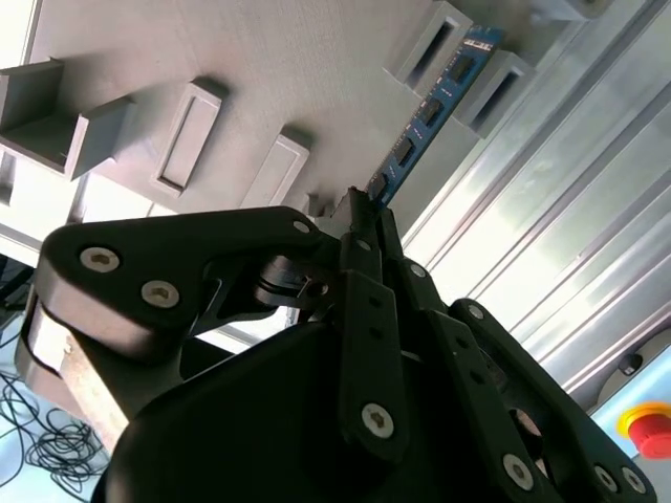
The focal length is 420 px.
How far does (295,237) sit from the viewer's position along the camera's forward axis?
11.1 centimetres

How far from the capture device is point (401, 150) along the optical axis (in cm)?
15.9

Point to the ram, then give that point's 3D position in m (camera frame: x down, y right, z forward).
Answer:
[430, 110], at (-0.051, 0.035, 0.153)

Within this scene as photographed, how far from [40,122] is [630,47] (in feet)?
0.938

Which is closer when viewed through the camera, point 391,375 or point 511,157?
point 391,375

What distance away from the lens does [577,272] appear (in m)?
0.262

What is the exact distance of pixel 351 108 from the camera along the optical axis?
20.5 cm

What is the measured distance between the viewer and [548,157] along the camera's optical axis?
0.224 metres

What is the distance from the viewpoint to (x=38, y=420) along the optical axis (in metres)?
1.400

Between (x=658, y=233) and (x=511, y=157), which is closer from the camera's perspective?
(x=511, y=157)

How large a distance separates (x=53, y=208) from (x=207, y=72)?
0.128m

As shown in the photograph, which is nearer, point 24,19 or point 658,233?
point 24,19

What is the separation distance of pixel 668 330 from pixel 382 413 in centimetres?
29.5

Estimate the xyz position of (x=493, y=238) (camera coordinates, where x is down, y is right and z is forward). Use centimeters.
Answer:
(-0.6, 9.5, 24.9)

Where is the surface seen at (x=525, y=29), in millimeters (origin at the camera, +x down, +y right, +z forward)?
(-100, 87, 187)

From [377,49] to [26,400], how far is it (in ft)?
5.504

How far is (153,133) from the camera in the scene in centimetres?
21.2

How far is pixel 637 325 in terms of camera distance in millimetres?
284
